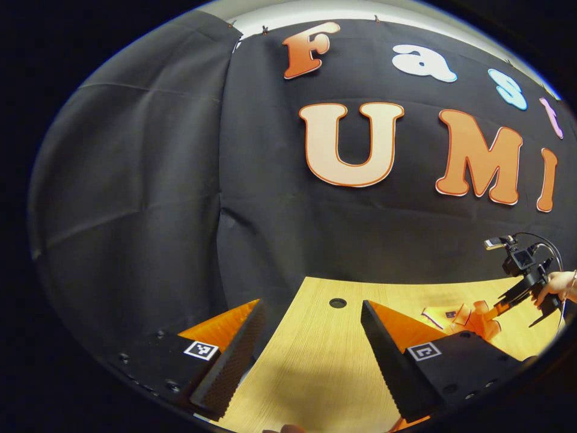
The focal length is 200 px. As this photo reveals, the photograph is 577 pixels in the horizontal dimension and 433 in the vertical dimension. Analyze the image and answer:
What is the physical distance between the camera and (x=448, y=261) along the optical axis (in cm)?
50.7

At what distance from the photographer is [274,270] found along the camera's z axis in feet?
2.37

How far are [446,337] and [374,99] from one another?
0.67 m

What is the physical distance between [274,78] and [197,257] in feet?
2.57

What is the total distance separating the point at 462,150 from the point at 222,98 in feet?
2.72

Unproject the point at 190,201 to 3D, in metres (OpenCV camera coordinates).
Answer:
(-0.291, -0.050, 0.519)

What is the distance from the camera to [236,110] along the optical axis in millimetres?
574

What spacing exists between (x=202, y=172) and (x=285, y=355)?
2.028 feet

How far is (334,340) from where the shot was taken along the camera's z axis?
15.48 inches

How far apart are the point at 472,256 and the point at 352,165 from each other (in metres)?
0.59

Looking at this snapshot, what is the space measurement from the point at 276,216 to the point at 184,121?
48.3 cm

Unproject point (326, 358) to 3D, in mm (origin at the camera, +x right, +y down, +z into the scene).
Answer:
(75, 382, 333)

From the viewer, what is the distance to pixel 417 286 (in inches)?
22.72

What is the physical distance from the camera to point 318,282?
0.70m

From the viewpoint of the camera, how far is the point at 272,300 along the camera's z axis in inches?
28.99

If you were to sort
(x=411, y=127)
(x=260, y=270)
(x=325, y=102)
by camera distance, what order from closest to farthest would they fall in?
1. (x=411, y=127)
2. (x=325, y=102)
3. (x=260, y=270)

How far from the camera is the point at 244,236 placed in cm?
68.6

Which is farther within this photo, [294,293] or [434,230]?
[294,293]

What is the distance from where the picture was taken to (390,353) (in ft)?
0.21

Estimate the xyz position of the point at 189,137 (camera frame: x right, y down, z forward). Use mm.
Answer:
(-308, -269, 483)

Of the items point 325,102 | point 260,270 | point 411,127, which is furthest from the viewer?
point 260,270

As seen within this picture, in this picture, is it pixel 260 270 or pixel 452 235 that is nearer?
pixel 452 235

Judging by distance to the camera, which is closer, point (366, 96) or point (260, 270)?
point (366, 96)
